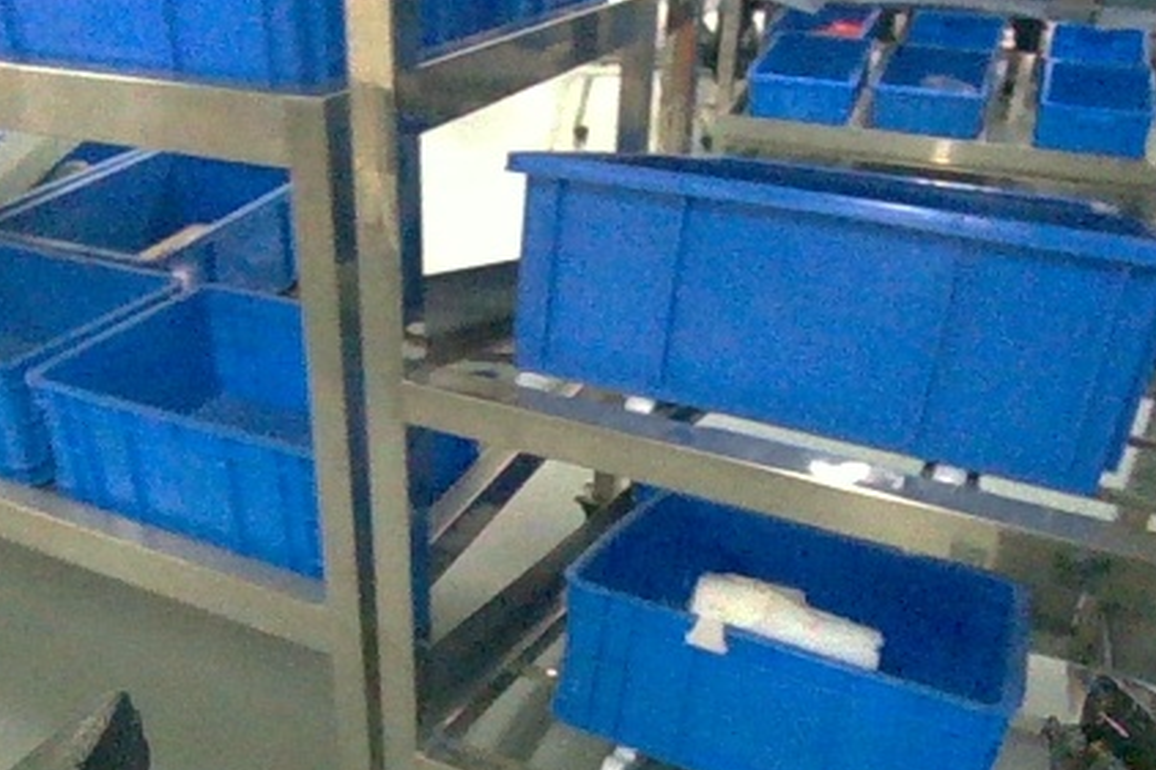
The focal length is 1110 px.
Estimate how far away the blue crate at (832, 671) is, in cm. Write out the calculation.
True span ≈ 40.8 cm
Edge pixels: (571, 579), (1005, 732)
Apparent span = √((1005 - 571)² + (732 - 579)²) = 460 px
Distance = focal length × true span / apparent span = 1110 × 40.8 / 460 = 98.5 cm
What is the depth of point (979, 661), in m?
1.218
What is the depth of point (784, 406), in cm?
81.3
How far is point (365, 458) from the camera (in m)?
1.002
